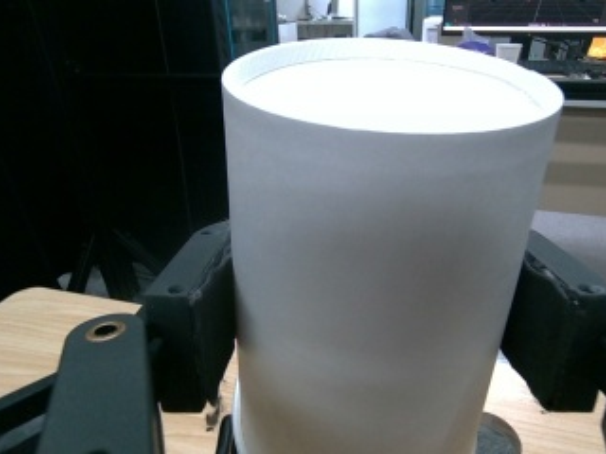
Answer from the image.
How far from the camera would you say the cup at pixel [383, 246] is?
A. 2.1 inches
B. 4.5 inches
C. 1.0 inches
A. 2.1 inches
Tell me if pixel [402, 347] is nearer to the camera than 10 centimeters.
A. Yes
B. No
A. Yes
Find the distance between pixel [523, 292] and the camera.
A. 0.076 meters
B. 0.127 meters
A. 0.076 meters
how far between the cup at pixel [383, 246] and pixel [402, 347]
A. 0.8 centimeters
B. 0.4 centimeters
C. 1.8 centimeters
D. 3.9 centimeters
C. 1.8 centimeters
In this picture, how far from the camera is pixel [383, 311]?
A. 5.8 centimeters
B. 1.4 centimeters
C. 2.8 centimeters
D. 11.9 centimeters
A. 5.8 centimeters
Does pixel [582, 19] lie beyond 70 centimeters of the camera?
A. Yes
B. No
A. Yes
